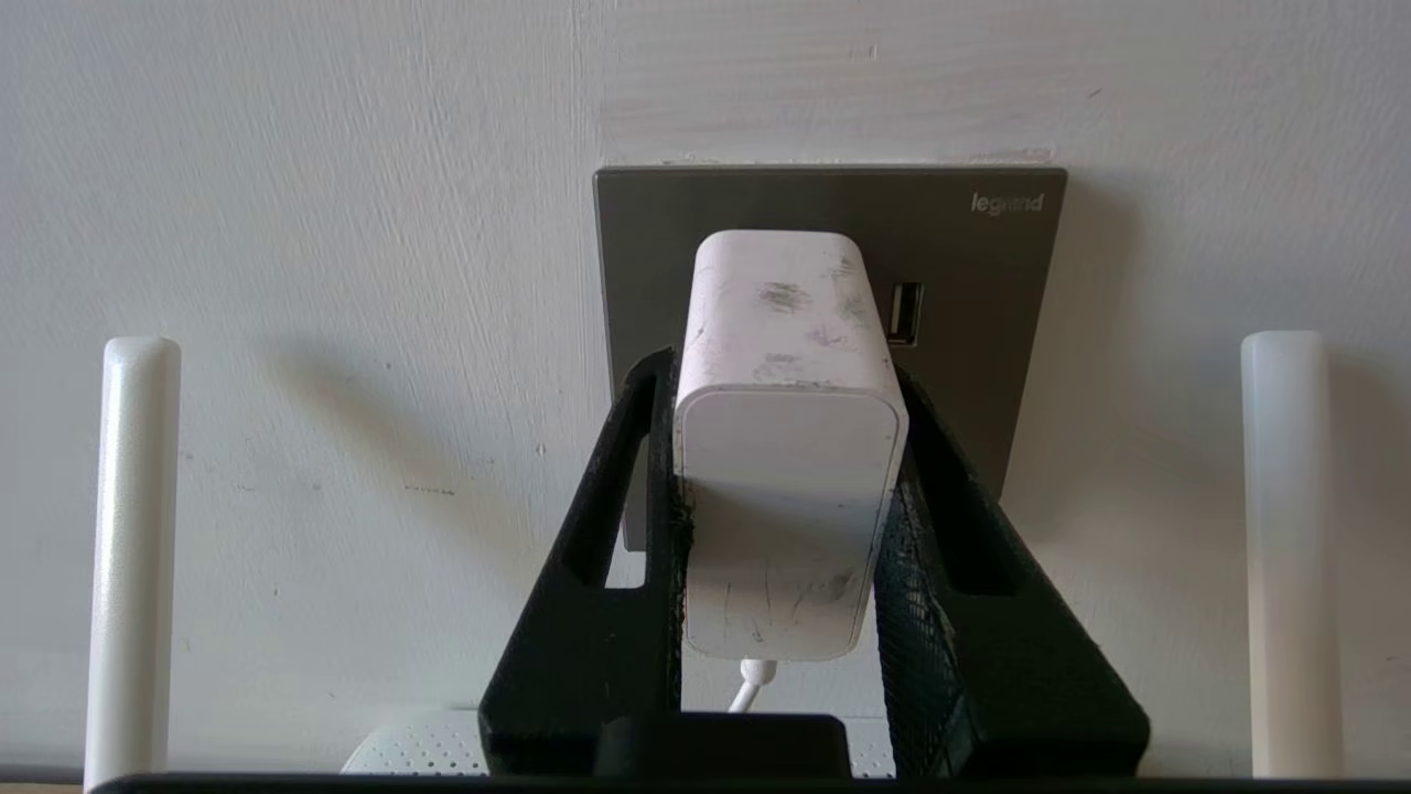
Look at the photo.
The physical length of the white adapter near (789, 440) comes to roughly 7.0 centimetres.
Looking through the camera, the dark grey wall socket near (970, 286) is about 13.4 centimetres away.
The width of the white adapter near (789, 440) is 2.9 centimetres.
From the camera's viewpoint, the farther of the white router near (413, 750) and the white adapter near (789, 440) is the white router.
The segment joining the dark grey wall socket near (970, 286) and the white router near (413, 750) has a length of 18.3 centimetres.
